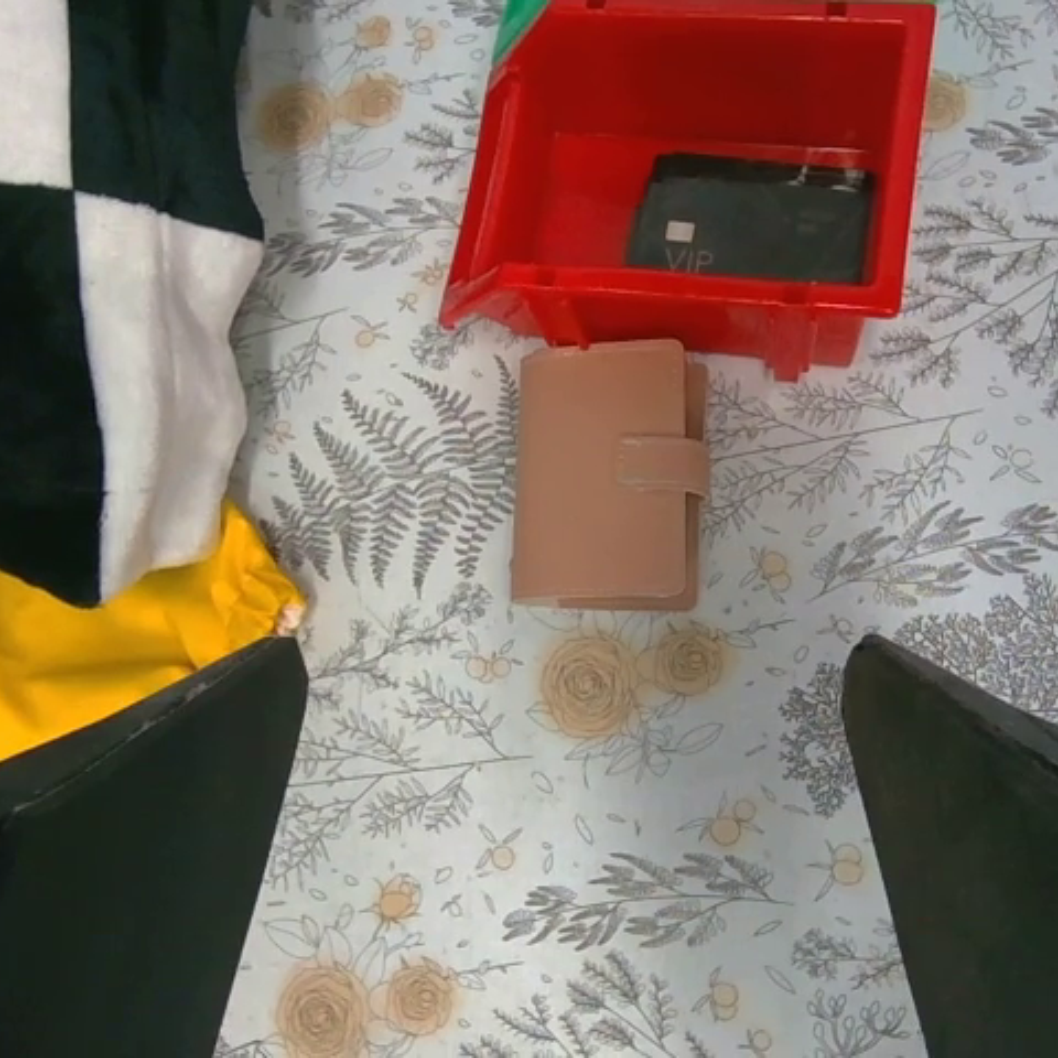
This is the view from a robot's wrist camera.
1. The card holder width? Answer in cm.
7.7 cm
2. What's the camera's distance to the dark card? Answer in cm.
39.0 cm
3. Give the depth of the card holder relative to the camera. Answer in cm.
37.7 cm
